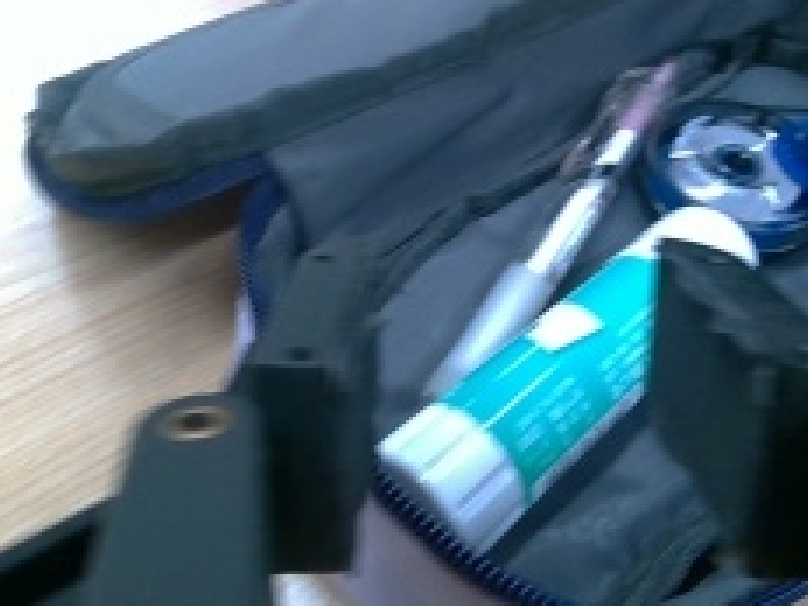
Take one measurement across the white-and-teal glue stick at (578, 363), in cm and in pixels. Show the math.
True span ≈ 2.2 cm
Opposite edges: (537, 322), (624, 409)
Span in pixels = √((624 − 537)² + (409 − 322)²) = 123 px
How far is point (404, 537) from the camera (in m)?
0.097
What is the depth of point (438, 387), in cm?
15.6
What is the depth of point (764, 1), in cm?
23.6
